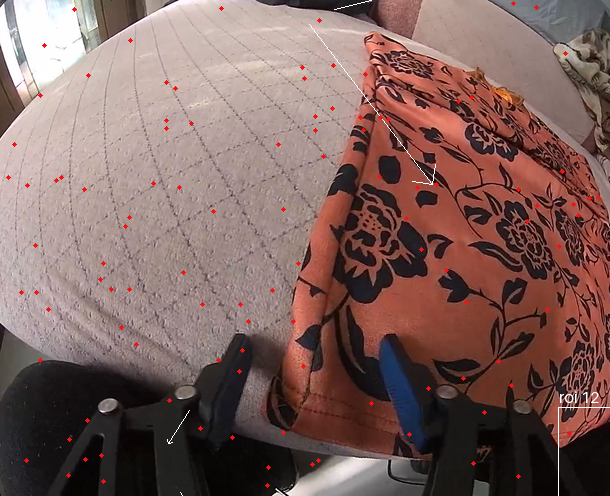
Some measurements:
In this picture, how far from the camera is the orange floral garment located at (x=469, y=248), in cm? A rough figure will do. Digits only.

15

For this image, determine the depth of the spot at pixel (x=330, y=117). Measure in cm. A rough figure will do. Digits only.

19

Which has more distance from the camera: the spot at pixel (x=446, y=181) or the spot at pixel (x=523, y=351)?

spot at pixel (x=446, y=181)

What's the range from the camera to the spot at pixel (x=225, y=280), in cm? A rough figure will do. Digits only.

12

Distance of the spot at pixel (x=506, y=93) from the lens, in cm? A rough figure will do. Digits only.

33

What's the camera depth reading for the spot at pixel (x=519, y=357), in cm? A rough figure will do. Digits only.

12

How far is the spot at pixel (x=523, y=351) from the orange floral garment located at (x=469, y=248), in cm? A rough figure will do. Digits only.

8

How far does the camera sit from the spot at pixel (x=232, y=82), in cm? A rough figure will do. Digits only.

20

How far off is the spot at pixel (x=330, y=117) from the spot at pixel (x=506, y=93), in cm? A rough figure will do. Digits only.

40

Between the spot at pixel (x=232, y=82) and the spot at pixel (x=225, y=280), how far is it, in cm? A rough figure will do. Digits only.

19

